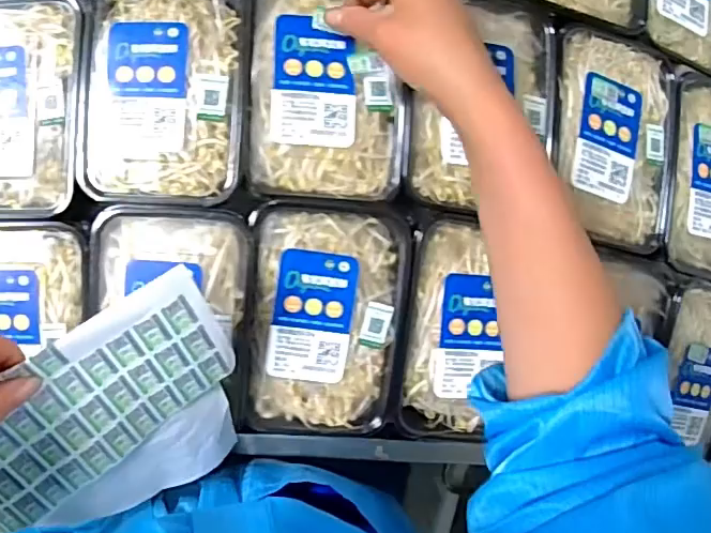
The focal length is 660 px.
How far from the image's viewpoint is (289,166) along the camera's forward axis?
494mm

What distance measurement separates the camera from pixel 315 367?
0.504 meters

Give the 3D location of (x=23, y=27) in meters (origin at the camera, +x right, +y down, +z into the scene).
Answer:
(-0.237, -0.195, 0.438)

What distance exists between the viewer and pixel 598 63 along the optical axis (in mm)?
518

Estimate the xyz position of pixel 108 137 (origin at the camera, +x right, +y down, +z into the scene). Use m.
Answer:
(-0.176, -0.101, 0.460)

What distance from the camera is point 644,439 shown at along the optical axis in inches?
13.05

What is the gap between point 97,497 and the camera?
0.425 meters

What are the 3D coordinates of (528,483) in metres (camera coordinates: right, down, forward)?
(0.098, 0.111, 0.335)

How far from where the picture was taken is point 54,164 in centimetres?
45.7

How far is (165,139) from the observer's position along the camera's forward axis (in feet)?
1.531

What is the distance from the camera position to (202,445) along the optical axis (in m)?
0.457

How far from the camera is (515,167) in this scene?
36.4 centimetres
